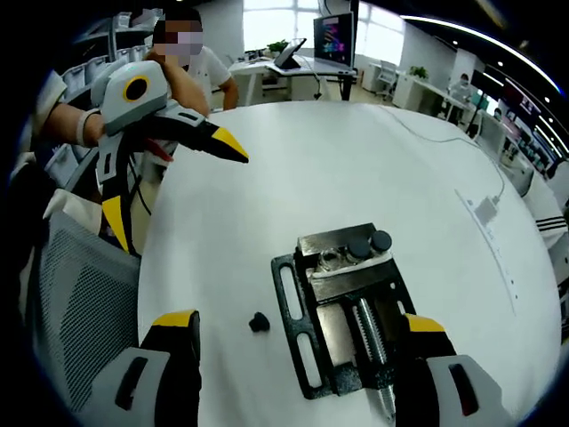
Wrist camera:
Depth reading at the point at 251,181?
27 cm, roughly.
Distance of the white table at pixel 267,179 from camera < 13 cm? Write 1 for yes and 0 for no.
0
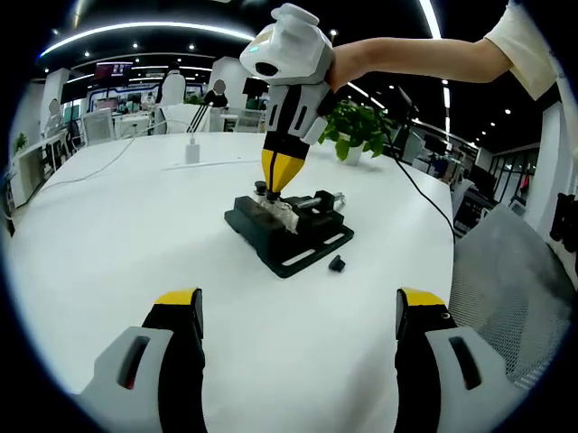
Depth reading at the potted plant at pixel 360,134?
71 cm, roughly.
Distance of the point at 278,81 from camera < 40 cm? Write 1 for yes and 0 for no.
1
